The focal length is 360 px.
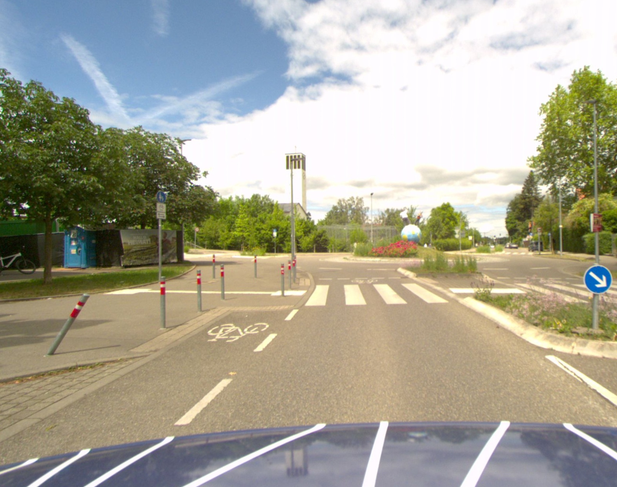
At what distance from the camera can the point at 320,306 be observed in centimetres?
931

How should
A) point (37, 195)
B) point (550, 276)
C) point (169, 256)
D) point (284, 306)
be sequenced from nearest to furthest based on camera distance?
point (284, 306), point (37, 195), point (550, 276), point (169, 256)

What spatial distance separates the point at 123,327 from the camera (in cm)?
804

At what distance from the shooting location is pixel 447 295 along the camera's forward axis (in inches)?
383

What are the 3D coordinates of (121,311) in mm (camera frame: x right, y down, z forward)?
(-4263, 1632, 9803)

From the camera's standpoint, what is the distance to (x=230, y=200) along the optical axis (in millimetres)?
61894

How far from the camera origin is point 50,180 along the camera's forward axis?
1300cm

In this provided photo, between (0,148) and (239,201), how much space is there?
162 feet

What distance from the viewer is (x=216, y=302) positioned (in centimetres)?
1055

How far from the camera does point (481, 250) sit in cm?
4270

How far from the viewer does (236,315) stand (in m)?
8.80

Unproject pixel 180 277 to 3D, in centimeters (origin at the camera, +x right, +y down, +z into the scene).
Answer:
(-485, 137, 1600)

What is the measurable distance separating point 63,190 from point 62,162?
2.93 feet

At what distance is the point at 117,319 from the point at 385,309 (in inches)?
232

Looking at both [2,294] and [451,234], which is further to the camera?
[451,234]

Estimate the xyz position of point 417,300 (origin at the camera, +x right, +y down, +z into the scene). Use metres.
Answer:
(3.03, 1.56, 9.27)

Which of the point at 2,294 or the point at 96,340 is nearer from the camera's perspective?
the point at 96,340

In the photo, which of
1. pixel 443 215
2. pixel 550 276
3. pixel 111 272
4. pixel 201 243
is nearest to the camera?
pixel 550 276

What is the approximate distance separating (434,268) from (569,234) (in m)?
38.6

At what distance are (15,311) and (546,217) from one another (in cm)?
4067

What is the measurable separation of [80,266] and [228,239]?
1242 inches

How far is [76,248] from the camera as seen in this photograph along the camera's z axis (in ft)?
70.2

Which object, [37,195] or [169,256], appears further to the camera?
[169,256]
